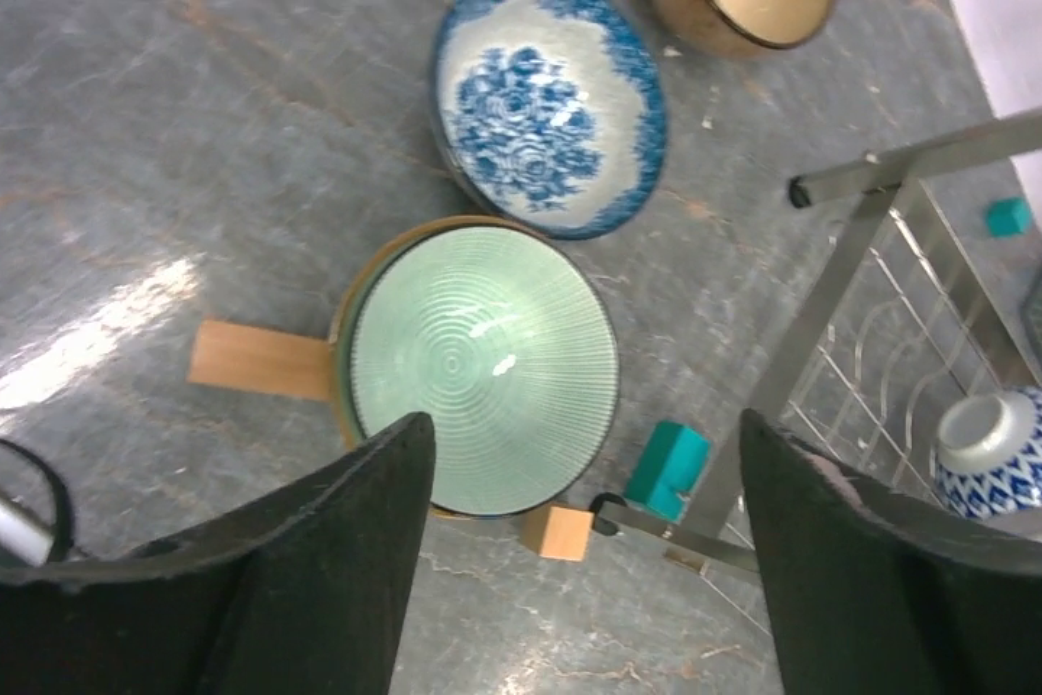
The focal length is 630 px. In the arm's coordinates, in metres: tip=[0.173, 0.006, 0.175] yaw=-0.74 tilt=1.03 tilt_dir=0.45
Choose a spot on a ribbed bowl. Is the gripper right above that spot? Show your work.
Ribbed bowl: at (478, 343)
Going straight down, the gripper lands at: (400, 401)
Gap right in the picture ≈ 0.027 m
Gap up in the picture ≈ 0.026 m
Picture right, in the arm's axes = (cos(yaw), sin(yaw)) = (cos(-0.74), sin(-0.74)) = (0.738, -0.674)
Picture up, in the arm's axes = (-sin(yaw), cos(yaw)) = (0.674, 0.738)
Move = gap right × picture right + gap up × picture up = 0.027 × (0.738, -0.674) + 0.026 × (0.674, 0.738) = (0.037, 0.001) m
Target = tip + move = (0.173, 0.006) + (0.037, 0.001) = (0.210, 0.007) m
Length of the move = √(0.037² + 0.001²) = 0.037 m
Lined up (within 0.02 m)? 0.037 ≥ 0.02, so no
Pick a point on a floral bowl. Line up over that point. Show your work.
Floral bowl: at (550, 122)
Going straight down, the gripper lands at: (400, 401)
Gap right in the picture ≈ 0.072 m
Gap up in the picture ≈ 0.142 m
Picture right, in the arm's axes = (cos(yaw), sin(yaw)) = (cos(-0.74), sin(-0.74)) = (0.738, -0.674)
Picture up, in the arm's axes = (-sin(yaw), cos(yaw)) = (0.674, 0.738)
Move = gap right × picture right + gap up × picture up = 0.072 × (0.738, -0.674) + 0.142 × (0.674, 0.738) = (0.149, 0.056) m
Target = tip + move = (0.173, 0.006) + (0.149, 0.056) = (0.322, 0.062) m
Length of the move = √(0.149² + 0.056²) = 0.159 m
Lined up before the move (within 0.02 m)? 0.159 ≥ 0.02, so no
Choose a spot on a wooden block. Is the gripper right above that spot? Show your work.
Wooden block: at (555, 535)
Going straight down, the gripper lands at: (400, 401)
Gap right in the picture ≈ 0.070 m
Gap up in the picture ≈ -0.068 m
Picture right, in the arm's axes = (cos(yaw), sin(yaw)) = (cos(-0.74), sin(-0.74)) = (0.738, -0.674)
Picture up, in the arm's axes = (-sin(yaw), cos(yaw)) = (0.674, 0.738)
Move = gap right × picture right + gap up × picture up = 0.070 × (0.738, -0.674) + (-0.068) × (0.674, 0.738) = (0.006, -0.097) m
Target = tip + move = (0.173, 0.006) + (0.006, -0.097) = (0.179, -0.091) m
Length of the move = √(0.006² + (-0.097)²) = 0.097 m
Lined up (within 0.02 m)? 0.097 ≥ 0.02, so no
